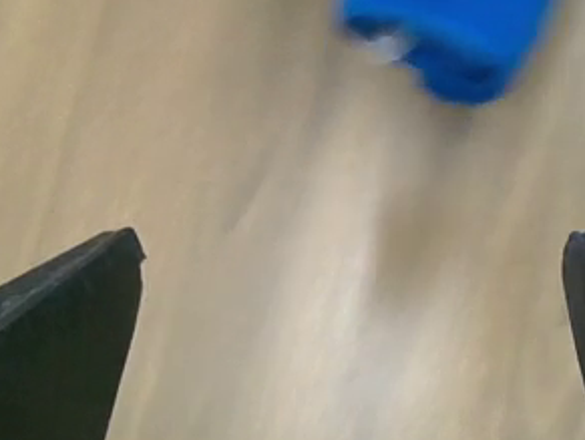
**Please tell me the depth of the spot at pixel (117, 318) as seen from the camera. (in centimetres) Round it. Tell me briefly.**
The depth of the spot at pixel (117, 318) is 14 centimetres.

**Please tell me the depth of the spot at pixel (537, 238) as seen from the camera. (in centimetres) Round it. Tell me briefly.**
The depth of the spot at pixel (537, 238) is 28 centimetres.

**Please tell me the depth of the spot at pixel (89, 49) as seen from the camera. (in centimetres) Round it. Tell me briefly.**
The depth of the spot at pixel (89, 49) is 33 centimetres.

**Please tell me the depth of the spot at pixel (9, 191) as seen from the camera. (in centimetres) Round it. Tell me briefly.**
The depth of the spot at pixel (9, 191) is 34 centimetres.

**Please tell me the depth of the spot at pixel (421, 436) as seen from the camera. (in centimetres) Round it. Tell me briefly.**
The depth of the spot at pixel (421, 436) is 30 centimetres.

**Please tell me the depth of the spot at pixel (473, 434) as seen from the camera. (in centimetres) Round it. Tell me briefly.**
The depth of the spot at pixel (473, 434) is 29 centimetres.

